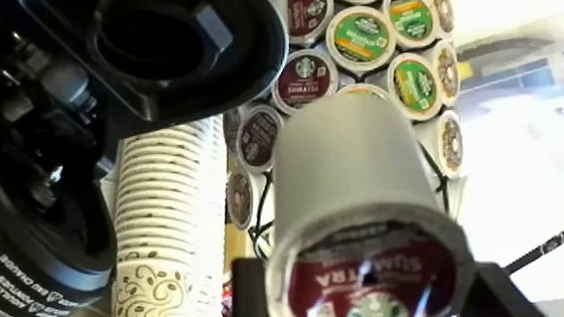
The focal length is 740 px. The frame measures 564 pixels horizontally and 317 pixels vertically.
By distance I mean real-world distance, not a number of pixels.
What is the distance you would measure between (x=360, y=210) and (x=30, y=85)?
21.2cm

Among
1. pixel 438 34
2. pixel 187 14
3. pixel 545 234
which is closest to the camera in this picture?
pixel 187 14

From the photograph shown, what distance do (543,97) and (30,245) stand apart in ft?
1.805

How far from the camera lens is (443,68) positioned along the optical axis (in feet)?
1.873

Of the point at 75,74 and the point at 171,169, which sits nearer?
the point at 75,74

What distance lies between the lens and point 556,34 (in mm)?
742

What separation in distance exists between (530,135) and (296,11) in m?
0.295

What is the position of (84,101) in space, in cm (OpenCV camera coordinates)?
(-9.3, -2.7, 34.4)

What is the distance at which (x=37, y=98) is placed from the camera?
0.316 meters

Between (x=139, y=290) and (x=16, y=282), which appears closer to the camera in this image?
(x=16, y=282)

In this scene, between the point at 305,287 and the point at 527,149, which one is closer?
the point at 305,287

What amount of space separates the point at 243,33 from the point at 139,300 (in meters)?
0.372

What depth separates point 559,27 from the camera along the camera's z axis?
0.739 metres

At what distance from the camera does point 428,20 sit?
22.88 inches

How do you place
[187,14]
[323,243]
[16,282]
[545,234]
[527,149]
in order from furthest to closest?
[545,234] → [527,149] → [187,14] → [16,282] → [323,243]

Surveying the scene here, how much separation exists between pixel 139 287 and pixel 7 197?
370 mm

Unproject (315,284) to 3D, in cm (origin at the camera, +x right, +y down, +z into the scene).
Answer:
(0.7, 2.8, 16.1)

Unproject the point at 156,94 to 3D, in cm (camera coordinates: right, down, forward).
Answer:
(-6.2, -3.1, 36.2)

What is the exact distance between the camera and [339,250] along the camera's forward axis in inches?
6.16

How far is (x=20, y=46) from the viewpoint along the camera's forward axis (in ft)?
1.037

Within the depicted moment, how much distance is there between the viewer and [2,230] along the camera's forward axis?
26.8cm

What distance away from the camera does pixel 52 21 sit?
1.022 ft

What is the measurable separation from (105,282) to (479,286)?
20.6cm
